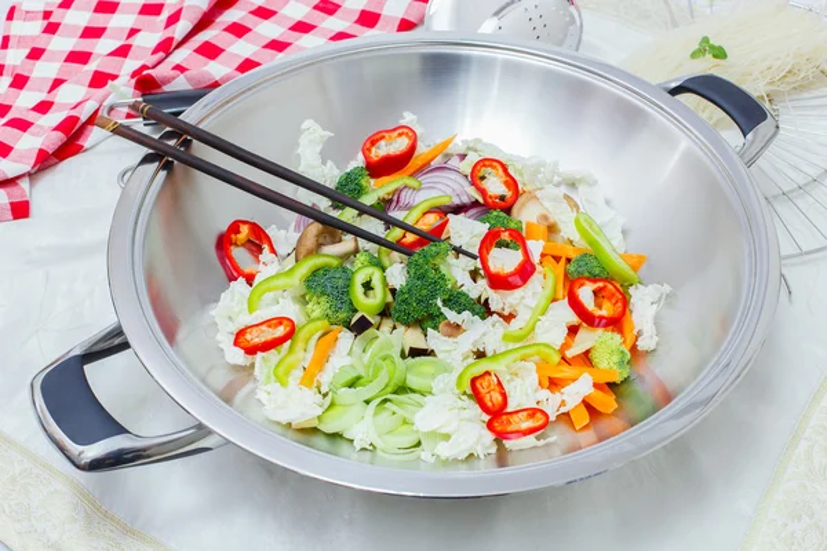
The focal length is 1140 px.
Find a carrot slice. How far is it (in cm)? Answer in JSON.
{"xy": [579, 251], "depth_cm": 62.9}
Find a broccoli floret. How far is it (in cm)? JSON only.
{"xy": [430, 291], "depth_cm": 58.8}
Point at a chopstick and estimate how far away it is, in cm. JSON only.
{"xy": [276, 168], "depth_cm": 60.1}
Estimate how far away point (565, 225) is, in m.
0.65
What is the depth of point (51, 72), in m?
0.82
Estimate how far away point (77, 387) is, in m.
0.52
